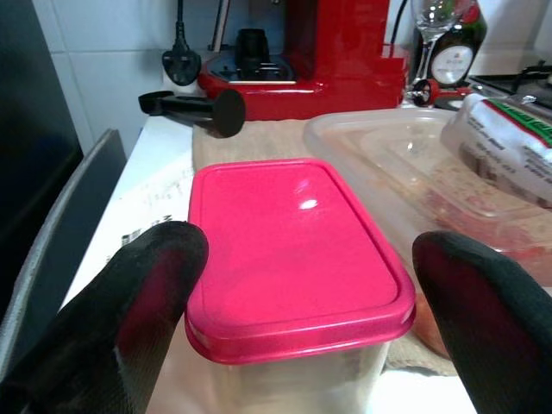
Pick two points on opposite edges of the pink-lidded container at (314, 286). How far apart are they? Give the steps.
Real span ≈ 6.0 cm
Edge pixels: (196, 286), (412, 286)
Span in the image = 412 − 196 = 216 px
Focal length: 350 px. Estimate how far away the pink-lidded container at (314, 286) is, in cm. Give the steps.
Depth = focal length × real span / span in the image = 350 × 6.0 / 216 = 9.7 cm
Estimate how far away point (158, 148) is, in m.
0.343
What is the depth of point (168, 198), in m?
0.272
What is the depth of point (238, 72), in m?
0.442
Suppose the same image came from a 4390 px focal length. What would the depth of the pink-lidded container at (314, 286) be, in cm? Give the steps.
Depth = focal length × real span / span in the image = 4390 × 6.0 / 216 = 121.9 cm
